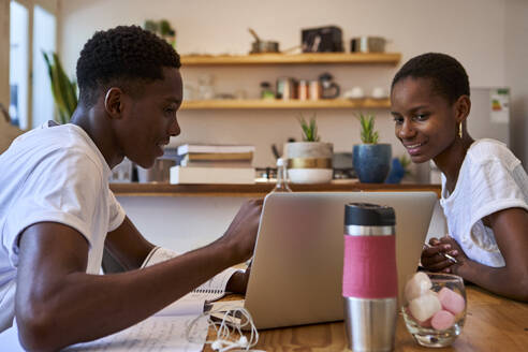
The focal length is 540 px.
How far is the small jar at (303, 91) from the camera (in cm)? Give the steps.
Endpoints: (303, 79), (303, 100)
Physical size ≈ 15.3 cm
Size in the image = 100 − 79 = 21 px
Distance = focal length × physical size / size in the image = 540 × 15.3 / 21 = 393.4 cm
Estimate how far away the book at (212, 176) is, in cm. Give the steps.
Endpoints: (169, 174), (255, 174)
Physical size ≈ 32.3 cm
Size in the image = 255 − 169 = 86 px
Distance = focal length × physical size / size in the image = 540 × 32.3 / 86 = 202.8 cm
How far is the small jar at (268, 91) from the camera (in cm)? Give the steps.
Endpoints: (266, 81), (266, 98)
Physical size ≈ 12.7 cm
Size in the image = 98 − 81 = 17 px
Distance = focal length × physical size / size in the image = 540 × 12.7 / 17 = 403.4 cm
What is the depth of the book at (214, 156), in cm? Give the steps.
Endpoints: (183, 157), (253, 156)
Physical size ≈ 26.1 cm
Size in the image = √((253 − 183)² + (157 − 156)²) = 70 px
Distance = focal length × physical size / size in the image = 540 × 26.1 / 70 = 201.3 cm
